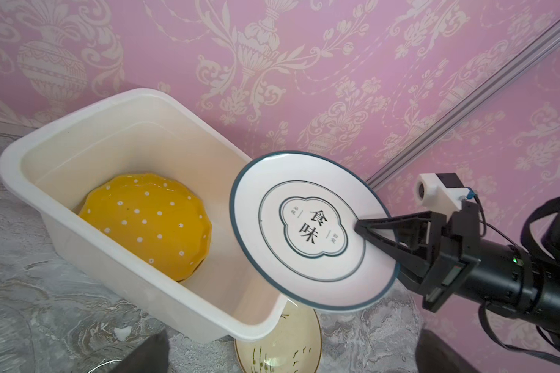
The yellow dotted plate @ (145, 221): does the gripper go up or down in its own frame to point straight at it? Down
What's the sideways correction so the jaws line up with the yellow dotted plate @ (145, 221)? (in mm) 242 millimetres left
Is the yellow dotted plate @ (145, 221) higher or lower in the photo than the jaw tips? Higher
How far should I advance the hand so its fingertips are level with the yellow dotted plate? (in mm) About 310 millimetres
